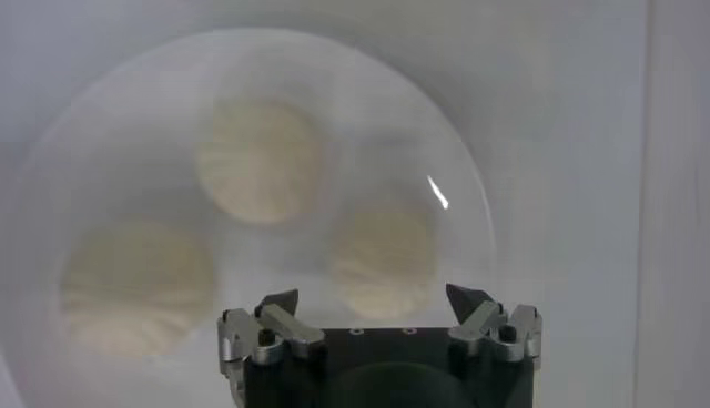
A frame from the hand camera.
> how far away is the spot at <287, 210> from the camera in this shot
25.5 cm
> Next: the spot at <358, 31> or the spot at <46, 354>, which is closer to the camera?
the spot at <46, 354>
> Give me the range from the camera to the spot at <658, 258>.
34.2 cm
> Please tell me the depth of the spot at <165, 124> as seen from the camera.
22.8 cm
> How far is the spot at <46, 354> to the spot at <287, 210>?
16.2 cm
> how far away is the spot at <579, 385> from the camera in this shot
33.1 cm
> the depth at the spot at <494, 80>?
30.4 cm
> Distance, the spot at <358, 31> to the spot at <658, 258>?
34.3 cm
